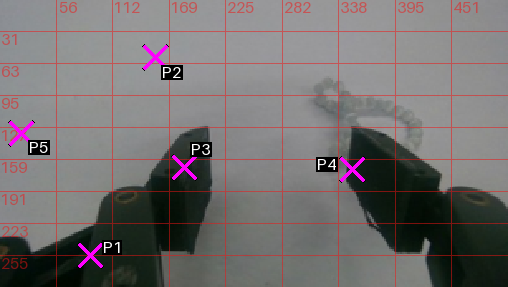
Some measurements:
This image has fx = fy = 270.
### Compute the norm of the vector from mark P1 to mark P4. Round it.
0.08 meters

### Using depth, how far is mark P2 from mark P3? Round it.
0.12 meters

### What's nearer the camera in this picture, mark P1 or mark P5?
Mark P1

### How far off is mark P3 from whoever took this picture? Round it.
0.07 meters

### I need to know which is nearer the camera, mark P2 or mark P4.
Mark P4

